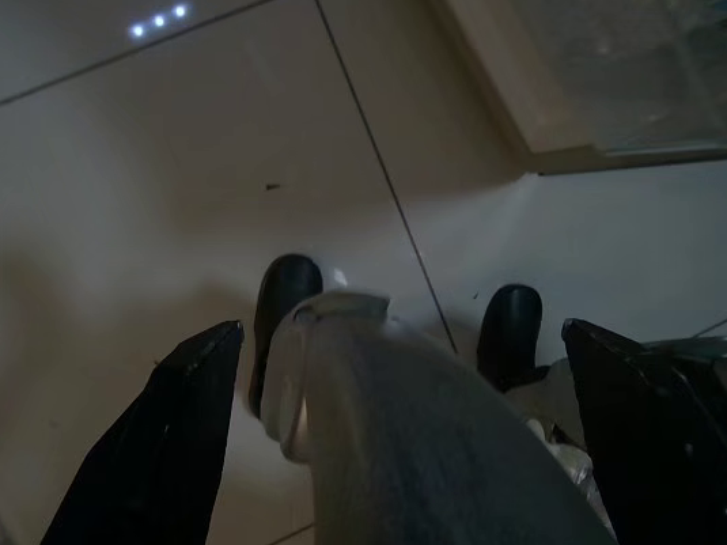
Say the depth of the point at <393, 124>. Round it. Measured from the camera, the point at <393, 124> is 63 centimetres away.
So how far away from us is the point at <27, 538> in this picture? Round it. From the viewpoint of this photo, the point at <27, 538> is 63 centimetres away.
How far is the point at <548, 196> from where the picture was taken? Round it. Seen from the camera, the point at <548, 196> lies at a depth of 68 centimetres.
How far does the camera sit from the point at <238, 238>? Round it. In this image, the depth of the point at <238, 238> is roughly 63 centimetres.
